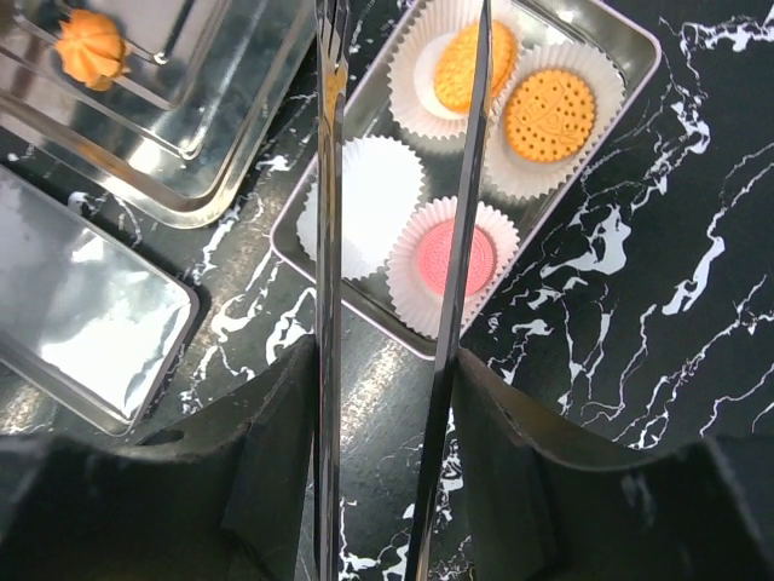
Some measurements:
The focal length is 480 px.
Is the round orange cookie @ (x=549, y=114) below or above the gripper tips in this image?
Above
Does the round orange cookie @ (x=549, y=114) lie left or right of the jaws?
Right
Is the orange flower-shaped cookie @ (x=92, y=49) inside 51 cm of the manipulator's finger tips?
Yes
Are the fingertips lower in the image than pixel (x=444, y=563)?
No
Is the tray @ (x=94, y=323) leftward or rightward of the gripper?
Left
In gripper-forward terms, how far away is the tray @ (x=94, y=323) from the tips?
About 11.5 cm
